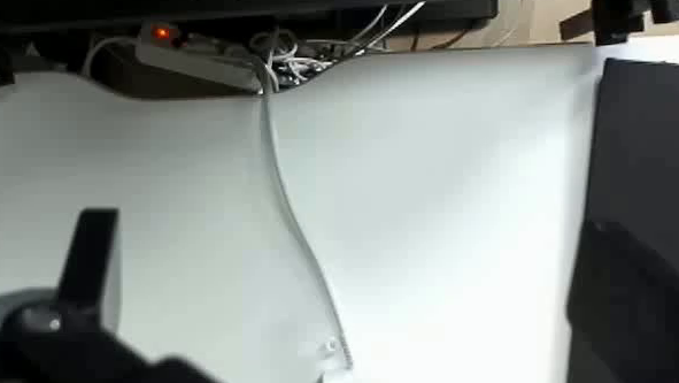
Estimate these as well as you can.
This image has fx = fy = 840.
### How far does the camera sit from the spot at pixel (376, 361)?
28.4 inches

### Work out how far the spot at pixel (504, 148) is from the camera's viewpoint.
27.8 inches

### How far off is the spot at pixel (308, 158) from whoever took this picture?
27.8 inches

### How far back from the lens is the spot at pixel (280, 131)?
27.7 inches

